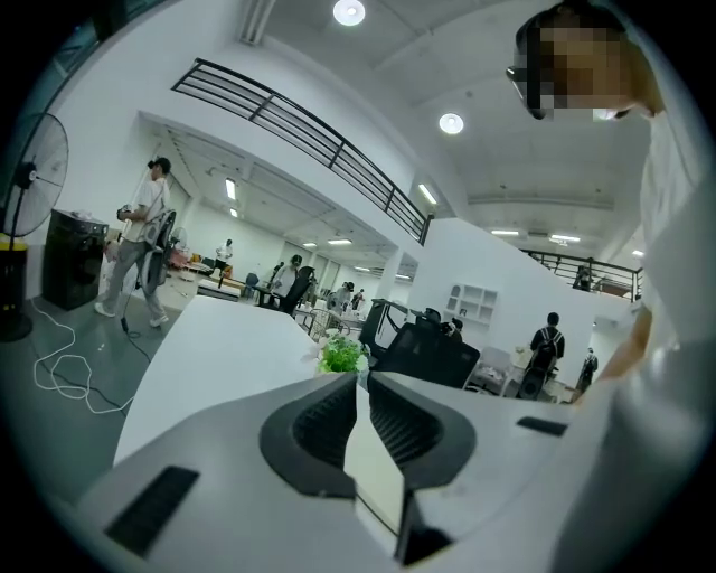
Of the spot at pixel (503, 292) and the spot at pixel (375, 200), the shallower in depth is the spot at pixel (503, 292).
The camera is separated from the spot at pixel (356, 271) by 6.85 meters.
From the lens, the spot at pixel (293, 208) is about 3.82 meters away.
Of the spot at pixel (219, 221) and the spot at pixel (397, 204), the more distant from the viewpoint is the spot at pixel (219, 221).
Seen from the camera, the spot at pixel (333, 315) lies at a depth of 3.23 meters.
